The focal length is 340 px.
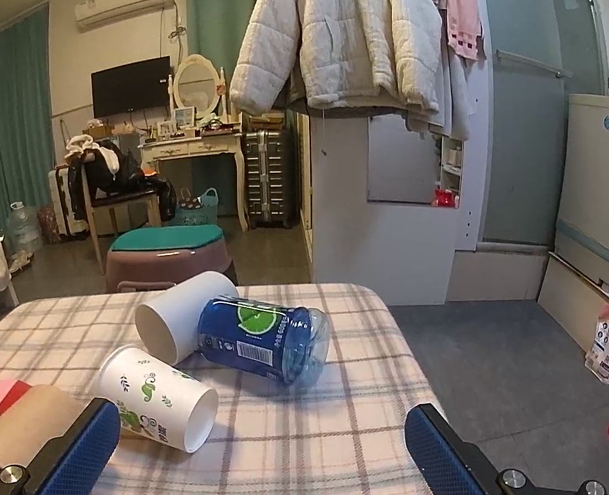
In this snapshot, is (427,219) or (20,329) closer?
(20,329)

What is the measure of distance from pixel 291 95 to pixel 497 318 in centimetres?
124.4

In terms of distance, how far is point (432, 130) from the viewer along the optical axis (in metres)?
1.16

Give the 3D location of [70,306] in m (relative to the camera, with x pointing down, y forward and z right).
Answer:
(0.079, 0.429, -0.355)

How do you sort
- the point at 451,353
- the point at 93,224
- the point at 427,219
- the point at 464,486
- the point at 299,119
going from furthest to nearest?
1. the point at 299,119
2. the point at 93,224
3. the point at 427,219
4. the point at 451,353
5. the point at 464,486

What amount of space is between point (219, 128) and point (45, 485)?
2.46 meters

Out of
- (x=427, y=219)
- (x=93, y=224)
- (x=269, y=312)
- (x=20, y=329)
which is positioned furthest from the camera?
(x=93, y=224)

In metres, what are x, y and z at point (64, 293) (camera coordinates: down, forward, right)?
(0.211, 1.559, -1.325)

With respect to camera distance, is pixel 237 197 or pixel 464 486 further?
pixel 237 197

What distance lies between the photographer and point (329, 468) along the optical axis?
211 millimetres

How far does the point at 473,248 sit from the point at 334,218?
0.67 m

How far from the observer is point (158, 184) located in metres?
1.80

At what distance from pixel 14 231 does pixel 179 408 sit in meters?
2.97

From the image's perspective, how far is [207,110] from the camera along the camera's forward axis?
248.8 centimetres

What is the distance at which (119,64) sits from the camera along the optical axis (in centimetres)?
235.1

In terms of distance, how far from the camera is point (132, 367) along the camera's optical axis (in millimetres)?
221

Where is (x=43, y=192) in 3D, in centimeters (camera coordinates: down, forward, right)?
(-67.3, 268.8, -255.6)

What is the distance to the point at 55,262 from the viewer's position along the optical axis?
6.634ft

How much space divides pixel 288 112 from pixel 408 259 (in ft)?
5.14

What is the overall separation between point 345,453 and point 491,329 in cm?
131.8

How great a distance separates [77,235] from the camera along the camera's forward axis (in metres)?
2.46

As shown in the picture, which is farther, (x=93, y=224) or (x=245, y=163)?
(x=245, y=163)

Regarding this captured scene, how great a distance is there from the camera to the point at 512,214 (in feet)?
4.54
